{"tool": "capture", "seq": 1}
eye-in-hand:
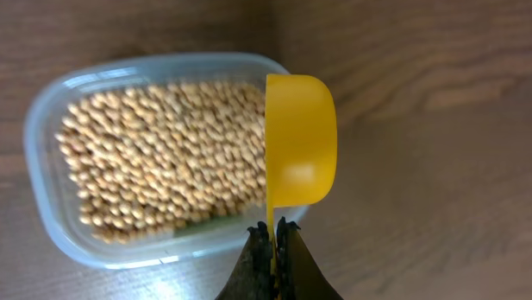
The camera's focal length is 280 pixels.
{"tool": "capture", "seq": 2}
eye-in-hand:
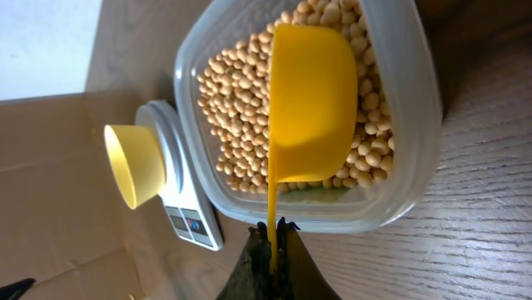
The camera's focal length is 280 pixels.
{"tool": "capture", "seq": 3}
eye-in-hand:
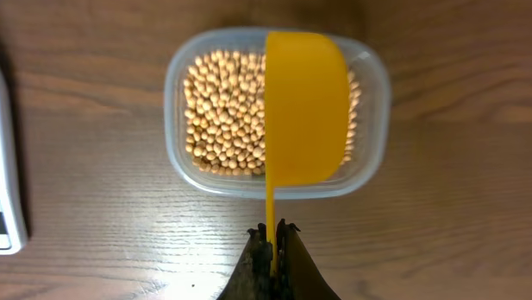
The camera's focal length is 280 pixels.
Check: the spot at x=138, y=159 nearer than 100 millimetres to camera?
No.
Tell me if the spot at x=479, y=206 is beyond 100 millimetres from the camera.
Yes.
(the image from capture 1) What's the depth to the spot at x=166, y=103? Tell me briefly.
Approximately 178 millimetres.
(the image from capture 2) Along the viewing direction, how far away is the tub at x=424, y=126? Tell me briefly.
The camera is 83 millimetres from the tub at x=424, y=126.
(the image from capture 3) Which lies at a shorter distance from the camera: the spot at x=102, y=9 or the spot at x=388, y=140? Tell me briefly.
The spot at x=102, y=9, it seems.
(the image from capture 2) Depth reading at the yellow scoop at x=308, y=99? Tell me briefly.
About 96 millimetres.
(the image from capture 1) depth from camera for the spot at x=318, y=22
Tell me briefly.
The spot at x=318, y=22 sits about 252 millimetres away.
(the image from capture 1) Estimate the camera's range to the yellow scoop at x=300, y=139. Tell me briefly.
Looks like 96 millimetres.
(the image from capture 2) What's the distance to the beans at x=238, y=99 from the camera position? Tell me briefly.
I'd estimate 176 millimetres.
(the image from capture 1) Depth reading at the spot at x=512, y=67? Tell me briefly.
It's roughly 305 millimetres from the lens.
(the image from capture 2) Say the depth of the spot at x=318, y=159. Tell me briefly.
It's about 100 millimetres away.
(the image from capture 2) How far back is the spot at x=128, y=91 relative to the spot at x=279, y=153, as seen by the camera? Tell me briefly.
463 millimetres.
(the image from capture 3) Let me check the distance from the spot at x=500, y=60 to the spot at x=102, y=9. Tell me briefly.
Just about 382 millimetres.
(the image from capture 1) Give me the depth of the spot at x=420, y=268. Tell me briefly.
Its depth is about 297 millimetres.
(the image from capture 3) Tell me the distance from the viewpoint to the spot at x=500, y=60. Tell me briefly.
279 millimetres, roughly.
